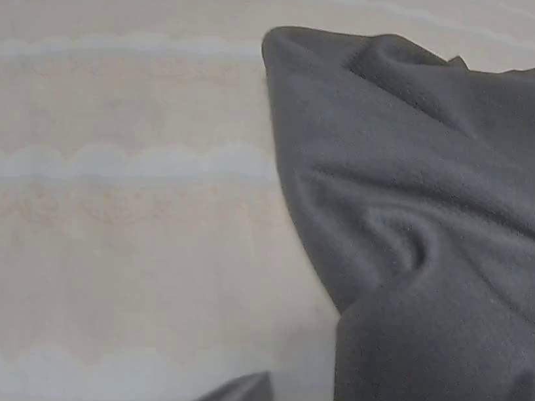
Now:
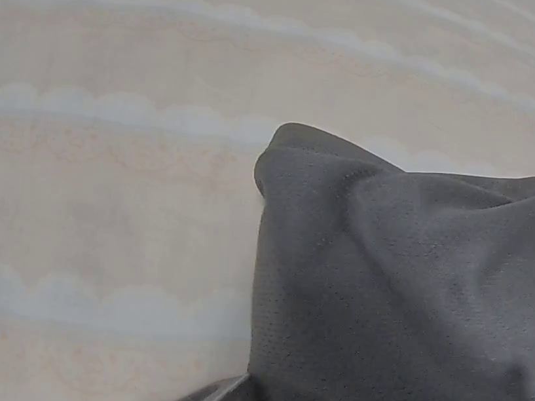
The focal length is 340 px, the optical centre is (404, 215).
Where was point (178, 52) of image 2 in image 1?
[184, 6]
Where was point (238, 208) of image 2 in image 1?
[243, 94]
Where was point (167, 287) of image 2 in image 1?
[188, 145]
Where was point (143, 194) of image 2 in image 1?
[166, 90]
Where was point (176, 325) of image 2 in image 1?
[195, 169]
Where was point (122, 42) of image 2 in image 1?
[137, 3]
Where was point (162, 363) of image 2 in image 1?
[182, 197]
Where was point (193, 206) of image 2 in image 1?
[207, 94]
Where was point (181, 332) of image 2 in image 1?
[199, 173]
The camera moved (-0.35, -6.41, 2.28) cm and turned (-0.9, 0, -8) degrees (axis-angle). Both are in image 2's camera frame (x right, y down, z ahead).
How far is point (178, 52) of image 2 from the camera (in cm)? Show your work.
Same point in image 1: (184, 6)
Lens distortion: too large to triangulate
Estimated depth ≈ 13.2 cm
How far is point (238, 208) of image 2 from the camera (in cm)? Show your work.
Same point in image 1: (243, 94)
Lens distortion: too large to triangulate
Estimated depth ≈ 11.6 cm
